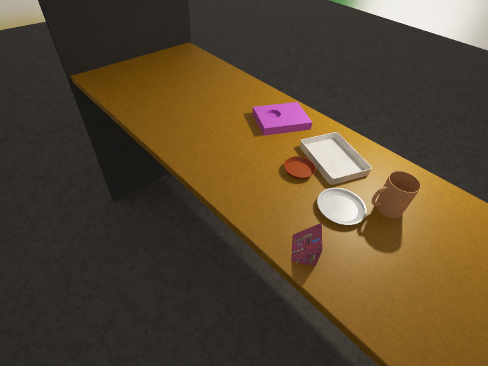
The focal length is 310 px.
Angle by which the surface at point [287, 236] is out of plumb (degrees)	90
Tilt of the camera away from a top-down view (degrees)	45
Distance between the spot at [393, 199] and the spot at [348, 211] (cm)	12
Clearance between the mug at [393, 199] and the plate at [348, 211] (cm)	2
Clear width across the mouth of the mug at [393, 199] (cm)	8
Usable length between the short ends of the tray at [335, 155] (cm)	20
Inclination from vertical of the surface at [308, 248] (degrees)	42
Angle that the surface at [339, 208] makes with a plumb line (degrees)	90
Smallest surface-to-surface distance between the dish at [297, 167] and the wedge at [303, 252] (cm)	20
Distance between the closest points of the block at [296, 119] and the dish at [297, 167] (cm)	15
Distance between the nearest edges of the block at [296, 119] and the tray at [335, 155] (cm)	7
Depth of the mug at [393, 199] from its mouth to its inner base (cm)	10
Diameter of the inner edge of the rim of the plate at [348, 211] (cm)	13
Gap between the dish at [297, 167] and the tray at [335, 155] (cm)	1
